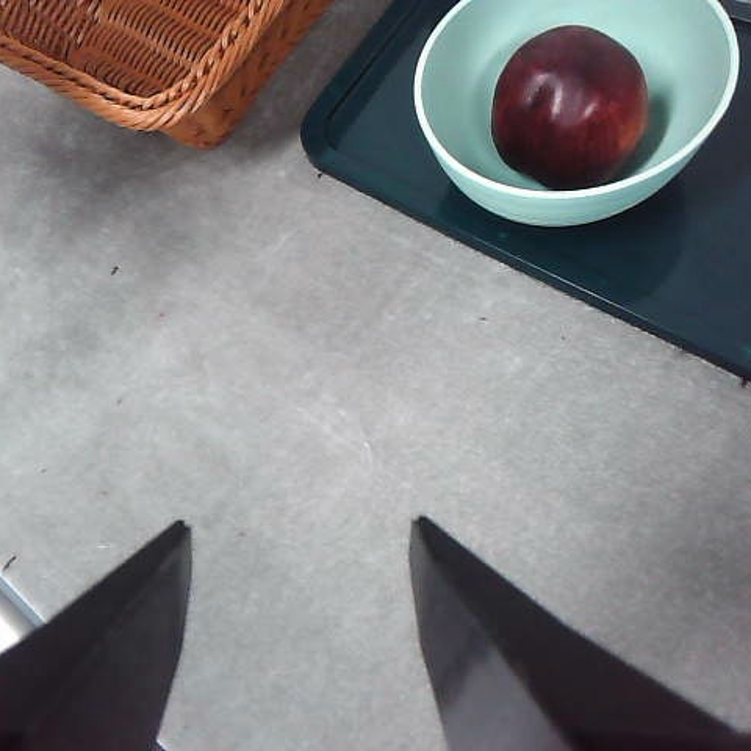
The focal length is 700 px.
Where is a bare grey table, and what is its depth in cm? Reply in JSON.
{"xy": [255, 407], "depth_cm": 33.1}
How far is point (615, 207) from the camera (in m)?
0.280
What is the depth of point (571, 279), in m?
0.305
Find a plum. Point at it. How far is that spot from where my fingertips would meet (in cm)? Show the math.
Where the fingertips would meet: at (302, 542), depth ~ 12.3 cm
Plum: at (567, 105), depth ~ 27.7 cm
Forward = object depth - fingertip depth = 27.7 - 12.3 = 15.4 cm
Right of the fingertips ~ 10.5 cm
Down from the fingertips ~ -13.4 cm
Total distance = sqrt(forward**2 + right**2 + down**2) = sqrt(15.4**2 + 10.5**2 + (-13.4)**2) = 23.0 cm
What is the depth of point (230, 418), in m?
0.333
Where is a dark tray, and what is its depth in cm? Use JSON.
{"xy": [661, 288], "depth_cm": 29.6}
